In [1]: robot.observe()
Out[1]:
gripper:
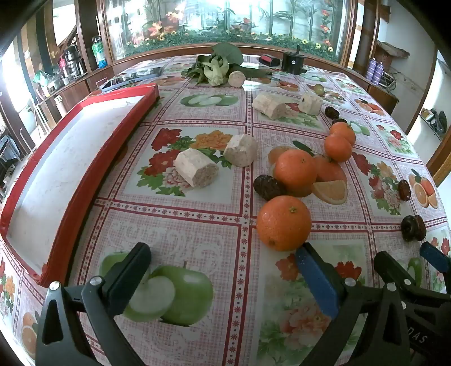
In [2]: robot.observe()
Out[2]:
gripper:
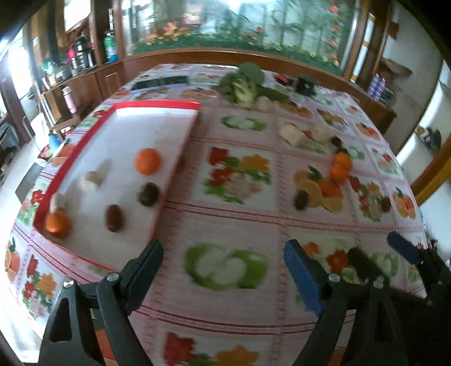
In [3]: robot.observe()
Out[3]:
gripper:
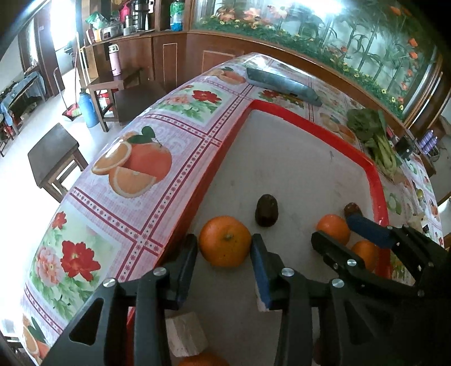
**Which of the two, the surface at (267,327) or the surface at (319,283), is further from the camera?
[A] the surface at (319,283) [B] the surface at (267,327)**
B

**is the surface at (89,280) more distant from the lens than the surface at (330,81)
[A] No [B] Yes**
A

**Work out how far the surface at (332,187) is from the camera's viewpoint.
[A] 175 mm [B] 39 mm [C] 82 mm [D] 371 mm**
A

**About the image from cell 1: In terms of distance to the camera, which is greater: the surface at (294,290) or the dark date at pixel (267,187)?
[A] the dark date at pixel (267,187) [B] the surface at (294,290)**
A

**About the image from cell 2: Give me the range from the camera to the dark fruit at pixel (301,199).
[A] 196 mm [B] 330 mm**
A

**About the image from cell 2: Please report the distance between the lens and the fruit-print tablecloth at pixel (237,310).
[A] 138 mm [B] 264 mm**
A

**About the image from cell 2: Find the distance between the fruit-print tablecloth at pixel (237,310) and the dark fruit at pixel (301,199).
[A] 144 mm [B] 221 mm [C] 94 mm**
A

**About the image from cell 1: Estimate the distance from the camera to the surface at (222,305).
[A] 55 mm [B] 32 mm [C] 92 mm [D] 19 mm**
C

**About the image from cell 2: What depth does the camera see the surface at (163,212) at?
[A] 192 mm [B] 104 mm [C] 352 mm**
A

